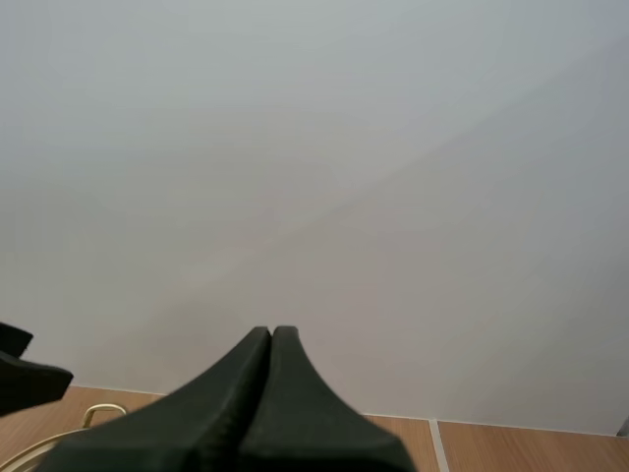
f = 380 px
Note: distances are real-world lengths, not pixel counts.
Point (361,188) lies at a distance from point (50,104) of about 32.1 centimeters.
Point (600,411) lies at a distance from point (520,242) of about 30.4 centimeters.
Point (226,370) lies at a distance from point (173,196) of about 36.0 centimeters.
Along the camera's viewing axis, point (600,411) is 51.2 centimeters out.
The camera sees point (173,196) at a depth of 41.0 centimeters.
